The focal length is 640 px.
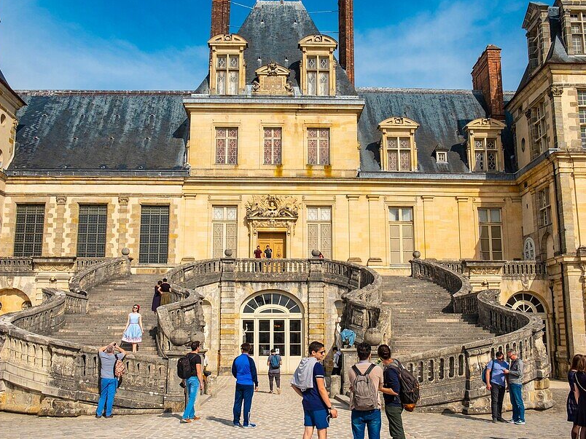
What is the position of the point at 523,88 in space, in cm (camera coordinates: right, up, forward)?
(1031, 587, 2870)

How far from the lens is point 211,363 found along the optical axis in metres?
22.9

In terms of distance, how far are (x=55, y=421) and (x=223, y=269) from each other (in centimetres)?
1147

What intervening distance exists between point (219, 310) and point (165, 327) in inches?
286

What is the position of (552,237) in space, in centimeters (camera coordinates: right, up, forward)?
(1037, -73, 2567)

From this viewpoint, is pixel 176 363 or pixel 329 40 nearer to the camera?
pixel 176 363

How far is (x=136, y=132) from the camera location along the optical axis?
103 feet

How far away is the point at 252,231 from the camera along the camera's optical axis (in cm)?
2796

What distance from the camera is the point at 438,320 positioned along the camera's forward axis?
1958cm

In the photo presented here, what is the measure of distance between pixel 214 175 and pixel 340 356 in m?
14.3

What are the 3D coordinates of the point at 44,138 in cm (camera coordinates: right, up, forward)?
(-1197, 389, 3073)

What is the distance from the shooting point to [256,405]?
1469cm

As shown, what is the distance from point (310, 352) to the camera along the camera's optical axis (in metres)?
8.03

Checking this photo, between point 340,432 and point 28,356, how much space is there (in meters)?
7.09

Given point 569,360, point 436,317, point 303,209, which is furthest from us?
point 303,209

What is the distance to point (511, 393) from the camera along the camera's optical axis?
12.8m

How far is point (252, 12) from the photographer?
1288 inches

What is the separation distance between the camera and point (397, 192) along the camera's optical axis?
95.0ft

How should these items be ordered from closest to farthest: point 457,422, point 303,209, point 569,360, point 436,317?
1. point 457,422
2. point 436,317
3. point 569,360
4. point 303,209

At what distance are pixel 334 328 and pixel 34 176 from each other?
15.1 m

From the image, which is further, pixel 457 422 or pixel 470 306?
pixel 470 306

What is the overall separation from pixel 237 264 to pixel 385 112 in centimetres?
1358

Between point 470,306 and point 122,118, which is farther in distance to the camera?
point 122,118
